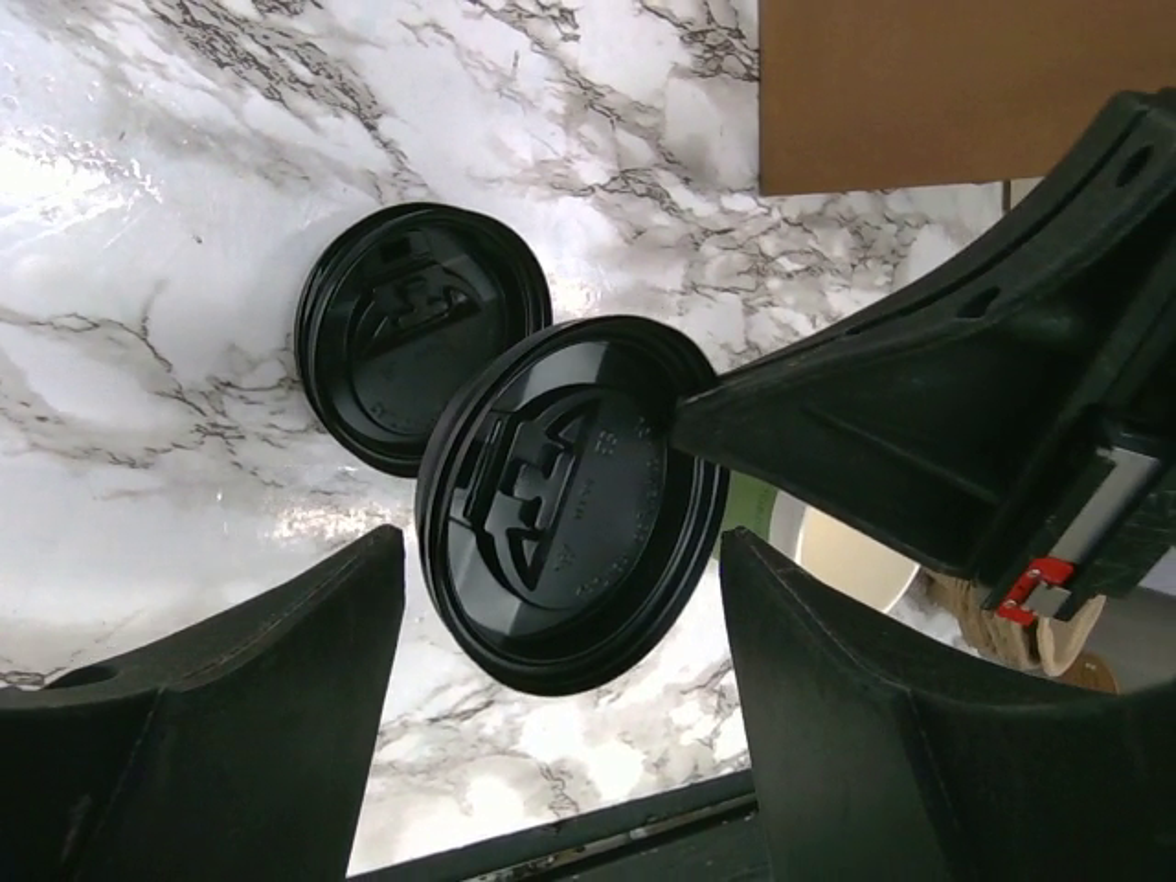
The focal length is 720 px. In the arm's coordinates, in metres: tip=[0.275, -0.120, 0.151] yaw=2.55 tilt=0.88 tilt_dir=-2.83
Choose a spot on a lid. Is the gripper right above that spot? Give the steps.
Lid: pixel (570, 528)
Spot straight below the gripper: (505, 512)
Offset right in the image ≈ 0.020 m
Offset up in the image ≈ -0.008 m
Image right, in the arm's axes = (cos(yaw), sin(yaw)) = (cos(2.55), sin(2.55)) = (-0.830, 0.558)
Image up, in the arm's axes = (-sin(yaw), cos(yaw)) = (-0.558, -0.830)
Move = offset right * image right + offset up * image up = 0.020 * (-0.830, 0.558) + (-0.008) * (-0.558, -0.830) = (-0.012, 0.018) m
Goal = tip + move = (0.275, -0.120) + (-0.012, 0.018) = (0.263, -0.102) m
Distance to move = sqrt((-0.012)^2 + 0.018^2) = 0.022 m
Lined up (within 0.02 m)? 0.022 >= 0.02, so no
